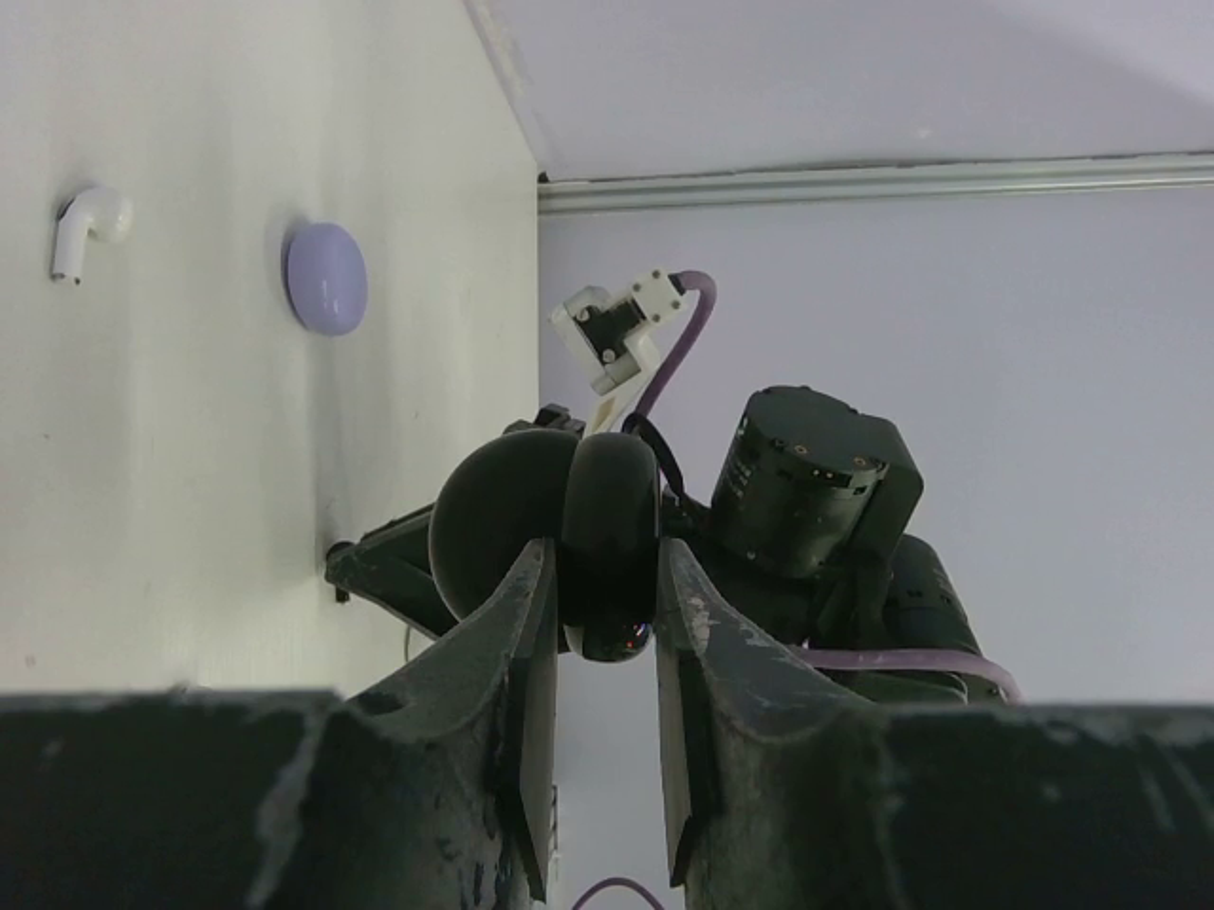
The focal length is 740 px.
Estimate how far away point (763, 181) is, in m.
0.887
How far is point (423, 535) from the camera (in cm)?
32.1
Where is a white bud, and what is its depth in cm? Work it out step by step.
Location: (84, 222)
Endpoints: (51, 263), (121, 193)
Span in the image = sqrt((121 - 51)**2 + (263 - 193)**2) = 99 px
Real span ~ 2.7 cm
Depth = focal length * real span / span in the image = 740 * 2.7 / 99 = 20.2 cm
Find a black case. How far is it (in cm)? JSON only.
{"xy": [503, 531], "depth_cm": 15.7}
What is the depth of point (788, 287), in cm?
89.8
